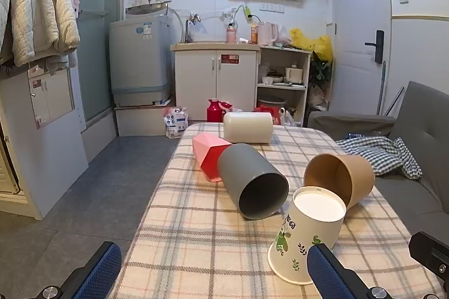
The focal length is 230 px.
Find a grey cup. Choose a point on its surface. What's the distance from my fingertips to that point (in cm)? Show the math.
Where the fingertips would meet: pixel (213, 239), depth ~ 13.1 cm
Grey cup: pixel (257, 189), depth ~ 32.7 cm
Ahead = object depth - fingertip depth = 32.7 - 13.1 = 19.6 cm
Right of the fingertips ~ 6.5 cm
Down from the fingertips ~ -2.1 cm
Straight-line distance = sqrt(ahead**2 + right**2 + down**2) = sqrt(19.6**2 + 6.5**2 + (-2.1)**2) = 20.8 cm
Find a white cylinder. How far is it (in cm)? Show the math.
Location: (243, 127)
Edge pixels: (223, 128), (272, 128)
Apparent size = 272 - 223 = 49 px
True size ~ 10.5 cm
Depth = focal length * true size / apparent size = 230 * 10.5 / 49 = 49.3 cm
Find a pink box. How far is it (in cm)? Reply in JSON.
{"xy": [208, 146], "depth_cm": 34.4}
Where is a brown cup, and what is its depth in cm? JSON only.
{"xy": [352, 179], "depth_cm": 24.1}
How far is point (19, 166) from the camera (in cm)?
80.1
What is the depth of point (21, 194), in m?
0.959
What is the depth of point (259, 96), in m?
1.979
